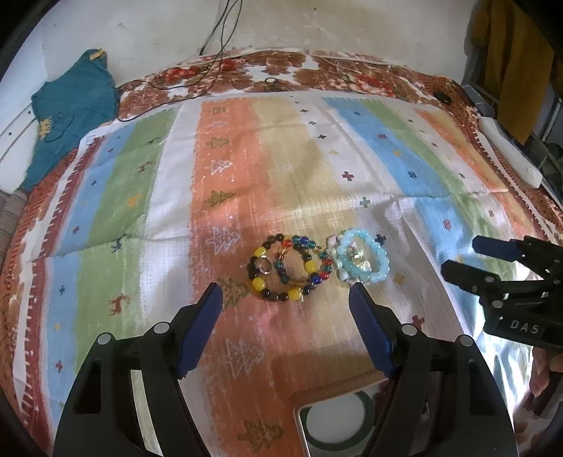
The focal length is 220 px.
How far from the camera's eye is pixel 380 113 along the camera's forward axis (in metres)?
0.484

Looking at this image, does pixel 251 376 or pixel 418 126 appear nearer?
pixel 251 376

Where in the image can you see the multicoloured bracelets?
(290, 269)

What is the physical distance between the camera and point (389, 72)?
2.093ft

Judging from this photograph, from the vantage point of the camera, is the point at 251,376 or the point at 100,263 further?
the point at 100,263

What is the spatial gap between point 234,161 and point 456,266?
1.048ft

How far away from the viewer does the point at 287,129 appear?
0.385 m

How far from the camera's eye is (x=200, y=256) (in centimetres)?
23.2

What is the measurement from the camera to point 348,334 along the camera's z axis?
0.193 meters

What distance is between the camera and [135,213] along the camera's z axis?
25.5 centimetres

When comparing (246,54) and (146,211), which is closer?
(146,211)

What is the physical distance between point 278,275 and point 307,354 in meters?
0.089

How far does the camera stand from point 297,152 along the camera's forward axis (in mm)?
342

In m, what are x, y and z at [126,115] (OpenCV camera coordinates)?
(-0.473, -0.349, 0.446)

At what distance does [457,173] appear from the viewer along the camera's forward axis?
1.207 feet

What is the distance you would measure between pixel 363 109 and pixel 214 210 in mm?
475

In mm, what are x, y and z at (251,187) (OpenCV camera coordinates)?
(-47, -61, 293)

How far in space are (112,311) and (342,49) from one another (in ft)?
3.511
